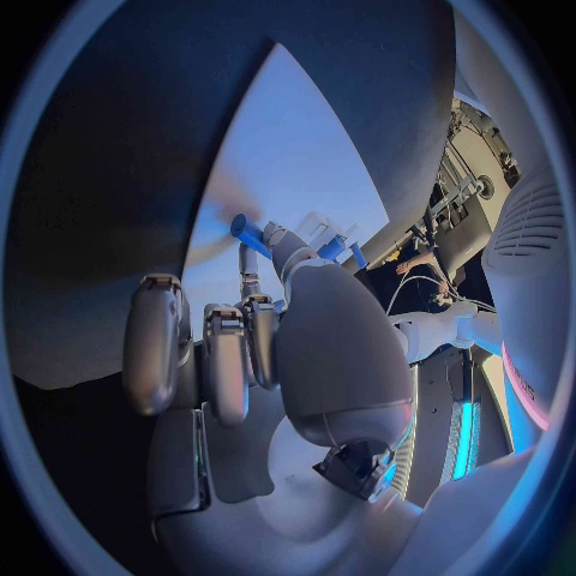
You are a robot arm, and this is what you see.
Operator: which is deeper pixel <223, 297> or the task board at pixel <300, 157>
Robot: pixel <223, 297>
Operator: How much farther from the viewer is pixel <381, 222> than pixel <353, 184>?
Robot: 14.9 cm
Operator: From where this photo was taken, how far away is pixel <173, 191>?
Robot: 7.4 cm
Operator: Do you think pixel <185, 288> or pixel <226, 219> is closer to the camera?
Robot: pixel <226, 219>
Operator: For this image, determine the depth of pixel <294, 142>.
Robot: 8.5 cm
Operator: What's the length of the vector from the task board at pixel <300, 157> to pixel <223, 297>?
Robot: 16.9 cm
